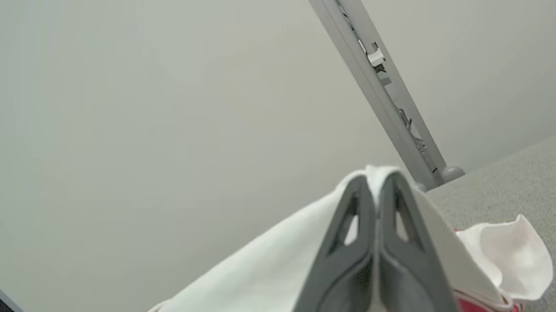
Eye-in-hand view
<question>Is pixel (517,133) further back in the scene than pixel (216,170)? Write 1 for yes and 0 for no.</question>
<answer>0</answer>
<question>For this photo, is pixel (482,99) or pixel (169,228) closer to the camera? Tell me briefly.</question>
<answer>That's pixel (482,99).</answer>
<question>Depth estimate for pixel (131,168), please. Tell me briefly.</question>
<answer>Close to 90.7 centimeters.</answer>
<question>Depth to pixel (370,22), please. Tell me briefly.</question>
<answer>Close to 67.2 centimeters.</answer>
